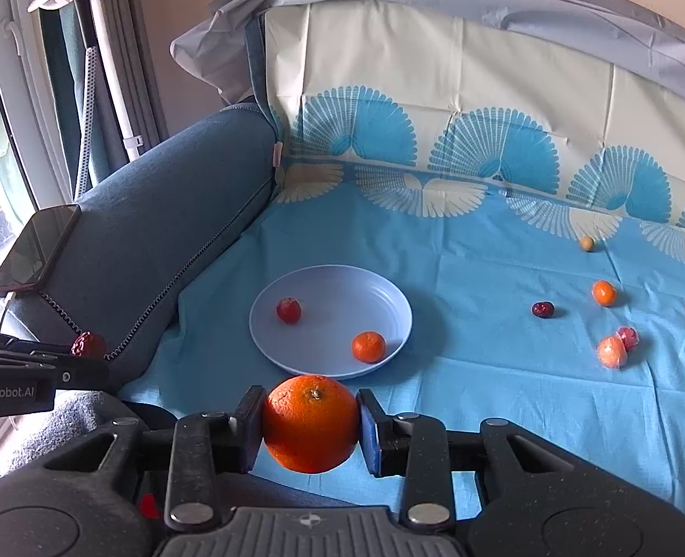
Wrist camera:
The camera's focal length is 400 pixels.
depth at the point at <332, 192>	80.1 centimeters
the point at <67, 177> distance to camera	98.5 centimeters
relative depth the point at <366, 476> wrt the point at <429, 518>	28.7 centimeters
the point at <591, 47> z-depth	57.3 centimeters
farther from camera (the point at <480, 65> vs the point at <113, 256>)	the point at <480, 65>
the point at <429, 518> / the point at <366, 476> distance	32.2 centimeters
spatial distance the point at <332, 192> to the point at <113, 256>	47.6 centimeters
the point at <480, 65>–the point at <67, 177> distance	114.3 centimeters
